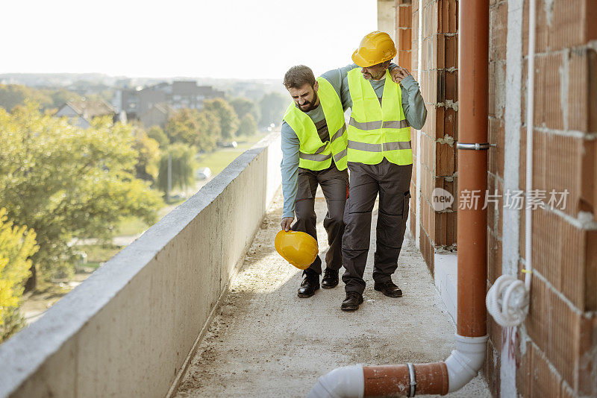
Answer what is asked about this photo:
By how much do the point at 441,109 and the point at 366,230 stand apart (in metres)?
1.09

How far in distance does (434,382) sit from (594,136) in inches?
65.0

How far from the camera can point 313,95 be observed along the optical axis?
465 cm

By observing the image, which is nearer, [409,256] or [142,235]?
[142,235]

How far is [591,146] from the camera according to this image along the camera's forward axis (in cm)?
206

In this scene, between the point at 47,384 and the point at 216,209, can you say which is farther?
the point at 216,209

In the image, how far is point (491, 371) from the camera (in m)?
3.39

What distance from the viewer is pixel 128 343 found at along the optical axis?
279 centimetres

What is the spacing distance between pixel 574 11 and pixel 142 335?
2.09 m

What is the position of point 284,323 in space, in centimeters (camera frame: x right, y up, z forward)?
(-9, -82, 457)

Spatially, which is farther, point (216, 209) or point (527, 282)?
point (216, 209)

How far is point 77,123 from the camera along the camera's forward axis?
2454 inches

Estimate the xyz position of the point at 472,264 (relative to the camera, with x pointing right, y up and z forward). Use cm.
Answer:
(82, -31, 327)

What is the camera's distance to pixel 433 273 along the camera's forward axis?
537 cm

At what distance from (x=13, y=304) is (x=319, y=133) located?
34.7 metres

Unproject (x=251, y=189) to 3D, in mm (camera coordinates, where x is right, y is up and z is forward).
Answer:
(-476, 94, 6992)

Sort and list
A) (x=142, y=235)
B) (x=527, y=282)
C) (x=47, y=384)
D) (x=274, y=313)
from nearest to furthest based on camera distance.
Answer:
(x=47, y=384) < (x=527, y=282) < (x=142, y=235) < (x=274, y=313)

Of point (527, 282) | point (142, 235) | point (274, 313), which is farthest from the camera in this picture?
point (274, 313)

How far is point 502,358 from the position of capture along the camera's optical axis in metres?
3.14

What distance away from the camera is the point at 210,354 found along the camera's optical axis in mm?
4035

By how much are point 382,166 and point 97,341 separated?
269 centimetres

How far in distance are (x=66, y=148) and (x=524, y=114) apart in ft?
173

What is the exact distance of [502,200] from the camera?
307 cm
